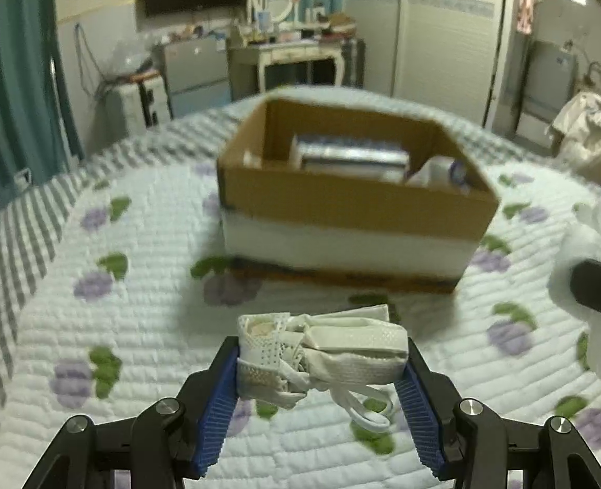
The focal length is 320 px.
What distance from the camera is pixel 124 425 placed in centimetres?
6.5

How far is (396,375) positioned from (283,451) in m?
0.132

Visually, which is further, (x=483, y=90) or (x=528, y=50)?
(x=528, y=50)

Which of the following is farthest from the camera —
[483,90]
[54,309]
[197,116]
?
[483,90]

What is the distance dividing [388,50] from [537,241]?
8.303 feet

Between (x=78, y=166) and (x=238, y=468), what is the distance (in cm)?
51.3

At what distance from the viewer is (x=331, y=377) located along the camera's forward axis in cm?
9.1

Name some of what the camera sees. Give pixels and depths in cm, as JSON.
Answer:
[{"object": "cardboard box", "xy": [357, 209], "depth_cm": 22.6}, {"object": "white quilt", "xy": [320, 487], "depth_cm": 16.0}]

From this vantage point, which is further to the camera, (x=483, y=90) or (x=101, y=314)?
(x=483, y=90)

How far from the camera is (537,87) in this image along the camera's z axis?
2229mm

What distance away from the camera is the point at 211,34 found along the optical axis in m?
1.562

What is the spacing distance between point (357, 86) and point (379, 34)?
0.517 meters

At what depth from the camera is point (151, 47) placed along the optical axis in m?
1.409

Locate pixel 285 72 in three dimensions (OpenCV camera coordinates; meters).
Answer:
(-0.130, -1.312, 2.222)

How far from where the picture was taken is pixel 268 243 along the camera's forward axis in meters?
0.249

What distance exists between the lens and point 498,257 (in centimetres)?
31.1

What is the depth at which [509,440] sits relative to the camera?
2.24 inches

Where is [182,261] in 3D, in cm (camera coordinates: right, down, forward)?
(-11.3, 1.5, 29.4)
